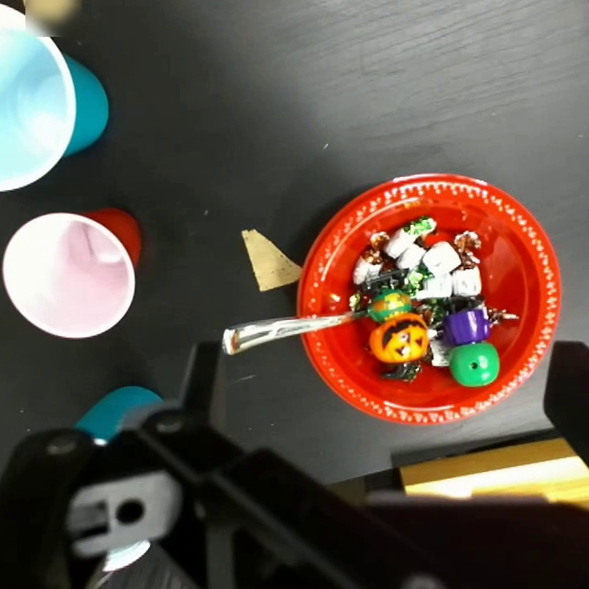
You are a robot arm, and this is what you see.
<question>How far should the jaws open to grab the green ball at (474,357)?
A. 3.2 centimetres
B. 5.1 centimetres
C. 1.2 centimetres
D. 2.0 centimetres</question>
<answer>A. 3.2 centimetres</answer>
